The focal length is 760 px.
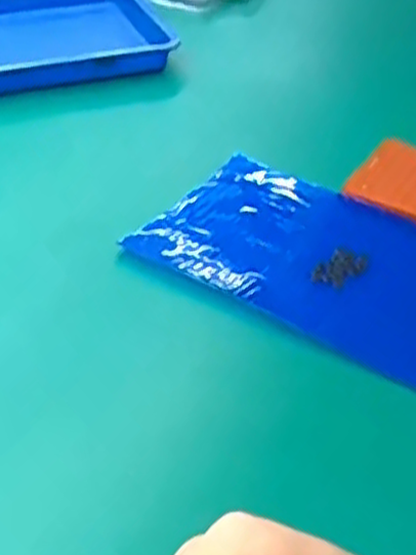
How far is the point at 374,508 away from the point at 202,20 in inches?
23.20

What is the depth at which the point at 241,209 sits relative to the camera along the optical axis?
556mm

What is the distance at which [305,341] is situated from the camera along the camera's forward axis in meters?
0.445

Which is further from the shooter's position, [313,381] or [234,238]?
[234,238]

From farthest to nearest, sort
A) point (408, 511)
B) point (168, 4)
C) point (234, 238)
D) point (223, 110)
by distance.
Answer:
1. point (223, 110)
2. point (168, 4)
3. point (234, 238)
4. point (408, 511)

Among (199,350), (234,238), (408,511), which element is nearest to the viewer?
(408,511)

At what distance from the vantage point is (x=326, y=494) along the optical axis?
16.19 inches

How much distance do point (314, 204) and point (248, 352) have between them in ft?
0.490

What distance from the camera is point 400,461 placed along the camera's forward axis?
16.20 inches

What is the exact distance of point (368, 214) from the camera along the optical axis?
21.17 inches

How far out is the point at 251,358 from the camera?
0.444 metres

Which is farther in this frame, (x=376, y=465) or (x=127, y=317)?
(x=127, y=317)

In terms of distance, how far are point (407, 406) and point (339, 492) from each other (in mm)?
62

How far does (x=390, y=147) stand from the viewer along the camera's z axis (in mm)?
588

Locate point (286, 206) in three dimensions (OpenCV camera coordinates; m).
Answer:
(0.056, -0.049, 0.555)

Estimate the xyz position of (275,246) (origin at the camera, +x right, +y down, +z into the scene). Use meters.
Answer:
(0.045, -0.020, 0.519)

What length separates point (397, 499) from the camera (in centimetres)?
40.7

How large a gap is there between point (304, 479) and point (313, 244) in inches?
6.83

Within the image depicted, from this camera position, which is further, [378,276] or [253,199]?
[253,199]

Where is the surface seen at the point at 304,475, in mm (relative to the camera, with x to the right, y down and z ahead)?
(53, 109, 408)

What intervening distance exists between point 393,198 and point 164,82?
266mm

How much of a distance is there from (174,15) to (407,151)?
35.5 centimetres

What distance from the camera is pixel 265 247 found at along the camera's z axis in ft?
1.707
